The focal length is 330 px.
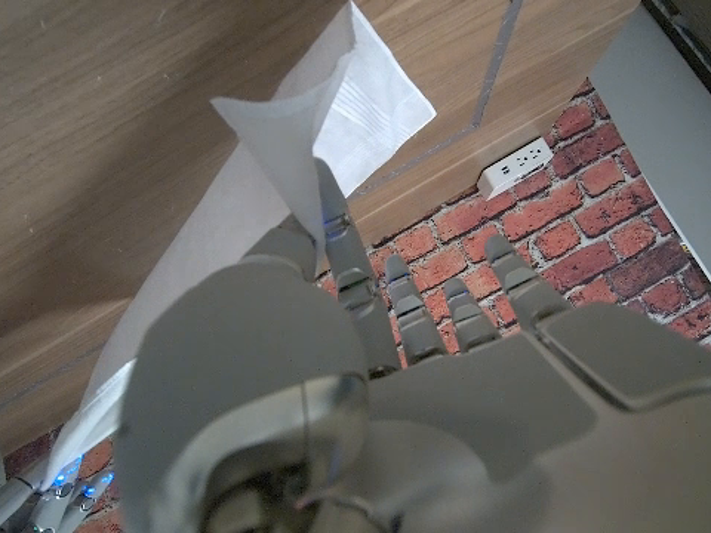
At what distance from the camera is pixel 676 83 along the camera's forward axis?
1.351 metres

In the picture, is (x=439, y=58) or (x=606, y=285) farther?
(x=606, y=285)

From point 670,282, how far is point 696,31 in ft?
4.394

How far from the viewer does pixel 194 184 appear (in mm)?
318

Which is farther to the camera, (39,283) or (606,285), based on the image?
(606,285)

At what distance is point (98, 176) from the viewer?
26.3 cm

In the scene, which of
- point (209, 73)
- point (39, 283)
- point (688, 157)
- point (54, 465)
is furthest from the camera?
point (688, 157)

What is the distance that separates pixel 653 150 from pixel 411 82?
1.603 meters

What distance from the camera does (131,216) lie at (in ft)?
1.036

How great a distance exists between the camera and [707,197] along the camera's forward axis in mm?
1264

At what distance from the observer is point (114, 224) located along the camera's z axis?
0.315m

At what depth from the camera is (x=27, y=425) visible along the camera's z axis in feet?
2.310

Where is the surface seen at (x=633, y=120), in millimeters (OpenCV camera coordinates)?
(1208, -582, 1357)

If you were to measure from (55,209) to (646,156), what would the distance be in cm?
185.3

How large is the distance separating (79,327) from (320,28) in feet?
1.489

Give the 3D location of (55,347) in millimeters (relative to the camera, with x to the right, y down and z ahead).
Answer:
(-398, 100, 470)

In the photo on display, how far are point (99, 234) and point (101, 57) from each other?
0.173m

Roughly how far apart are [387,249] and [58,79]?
61.9cm

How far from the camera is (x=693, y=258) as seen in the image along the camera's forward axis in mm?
1252

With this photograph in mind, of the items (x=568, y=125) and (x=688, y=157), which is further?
(x=688, y=157)

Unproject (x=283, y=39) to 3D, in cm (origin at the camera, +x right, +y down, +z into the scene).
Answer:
(-4.8, -14.2, 23.3)

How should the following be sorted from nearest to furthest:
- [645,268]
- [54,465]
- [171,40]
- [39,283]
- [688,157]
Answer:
[171,40], [54,465], [39,283], [645,268], [688,157]

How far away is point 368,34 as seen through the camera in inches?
9.87
